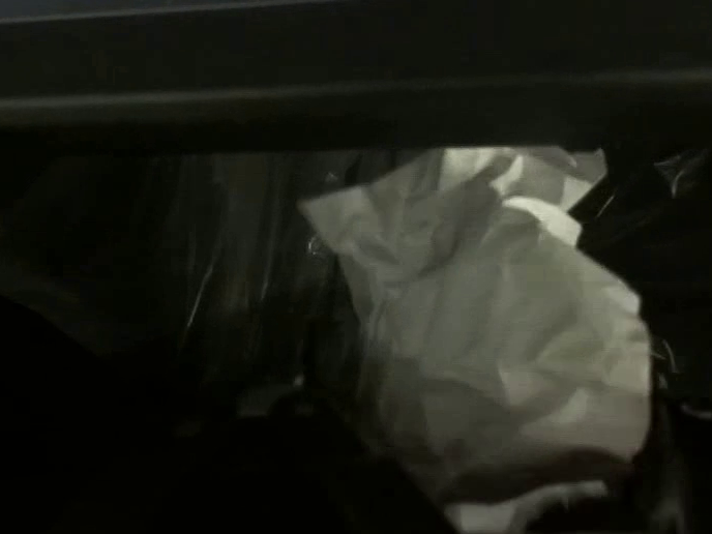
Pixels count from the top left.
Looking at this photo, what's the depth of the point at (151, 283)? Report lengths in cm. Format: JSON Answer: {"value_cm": 38.6}
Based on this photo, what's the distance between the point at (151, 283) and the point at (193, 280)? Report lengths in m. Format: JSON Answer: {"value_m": 0.043}
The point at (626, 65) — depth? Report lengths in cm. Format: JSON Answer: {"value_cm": 12.3}
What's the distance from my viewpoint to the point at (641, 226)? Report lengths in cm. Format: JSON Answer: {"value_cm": 50.4}
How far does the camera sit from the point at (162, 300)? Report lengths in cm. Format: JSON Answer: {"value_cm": 40.1}
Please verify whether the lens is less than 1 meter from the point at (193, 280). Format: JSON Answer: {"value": true}
